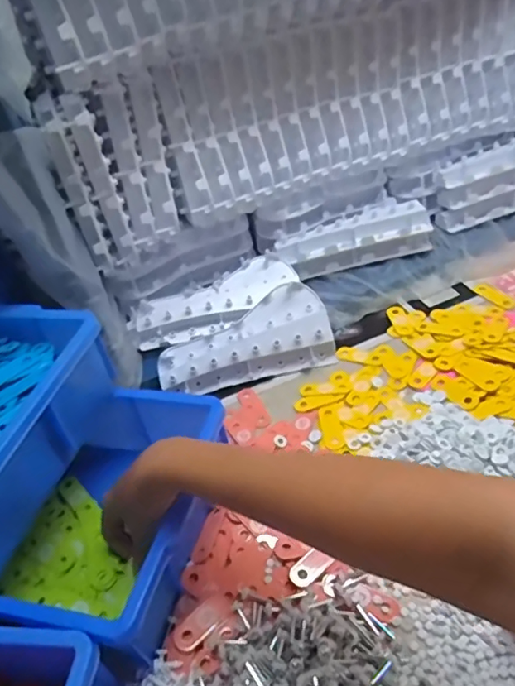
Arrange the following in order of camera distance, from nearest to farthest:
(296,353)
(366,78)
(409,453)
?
(409,453) → (296,353) → (366,78)

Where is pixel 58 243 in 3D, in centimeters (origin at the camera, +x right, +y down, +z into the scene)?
(-21.1, -10.5, 57.4)

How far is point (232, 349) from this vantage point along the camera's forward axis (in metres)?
0.69

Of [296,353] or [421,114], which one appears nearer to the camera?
[296,353]

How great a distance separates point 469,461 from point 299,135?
1.671 ft

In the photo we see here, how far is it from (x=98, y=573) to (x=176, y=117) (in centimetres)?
55.2

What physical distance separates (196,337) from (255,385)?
0.347 ft

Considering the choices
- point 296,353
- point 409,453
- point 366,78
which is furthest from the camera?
point 366,78

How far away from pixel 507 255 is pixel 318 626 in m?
0.62

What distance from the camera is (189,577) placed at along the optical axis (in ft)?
1.67

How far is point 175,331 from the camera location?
75.3cm

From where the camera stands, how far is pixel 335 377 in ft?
2.31

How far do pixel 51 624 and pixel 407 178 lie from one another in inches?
31.69

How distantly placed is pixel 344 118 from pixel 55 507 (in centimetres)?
65.3

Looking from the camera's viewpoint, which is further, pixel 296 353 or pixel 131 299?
pixel 131 299

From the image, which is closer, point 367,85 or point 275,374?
point 275,374

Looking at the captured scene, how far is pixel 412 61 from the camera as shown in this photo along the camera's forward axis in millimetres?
798

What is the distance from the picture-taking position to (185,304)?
751 mm

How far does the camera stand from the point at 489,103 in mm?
848

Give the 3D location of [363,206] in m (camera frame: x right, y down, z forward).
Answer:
(0.175, -0.227, 0.908)

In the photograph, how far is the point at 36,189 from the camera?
0.54 metres

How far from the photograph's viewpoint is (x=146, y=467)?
44.2 centimetres

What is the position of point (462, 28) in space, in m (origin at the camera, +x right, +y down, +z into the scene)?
(0.296, -0.454, 0.790)
